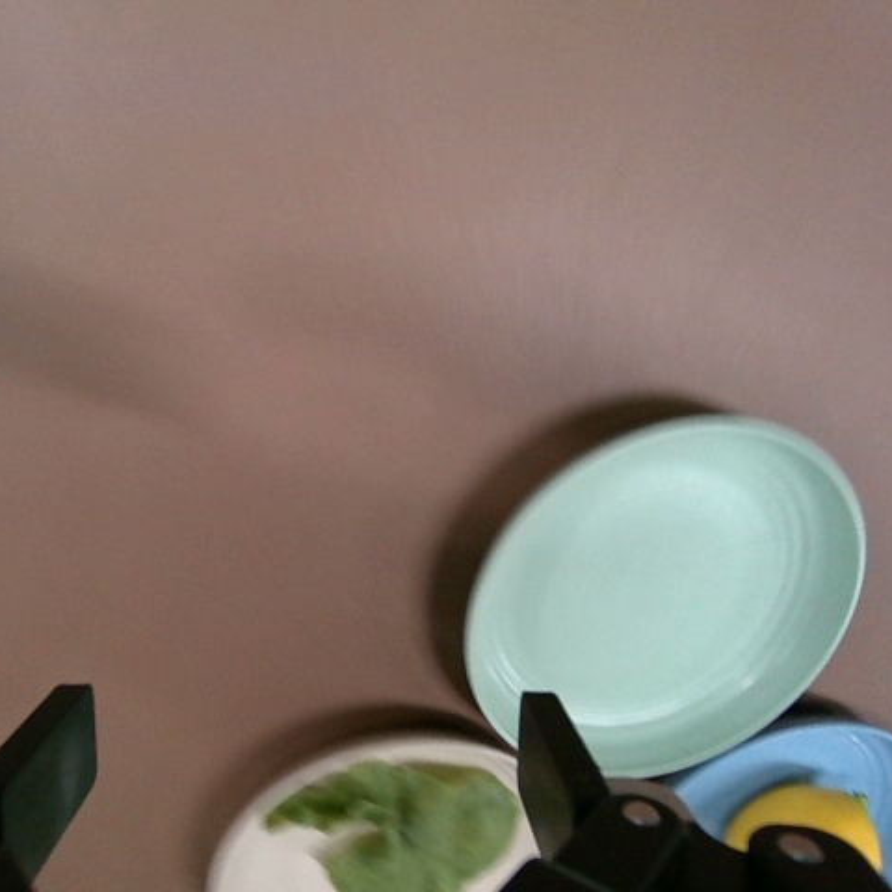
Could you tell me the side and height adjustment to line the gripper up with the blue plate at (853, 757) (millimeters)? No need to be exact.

right by 301 millimeters and down by 136 millimeters

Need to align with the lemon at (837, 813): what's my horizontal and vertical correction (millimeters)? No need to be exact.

right by 279 millimeters and down by 158 millimeters

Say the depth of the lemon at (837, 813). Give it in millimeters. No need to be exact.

398 millimeters

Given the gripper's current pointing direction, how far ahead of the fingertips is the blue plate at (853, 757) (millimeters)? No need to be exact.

241 millimeters

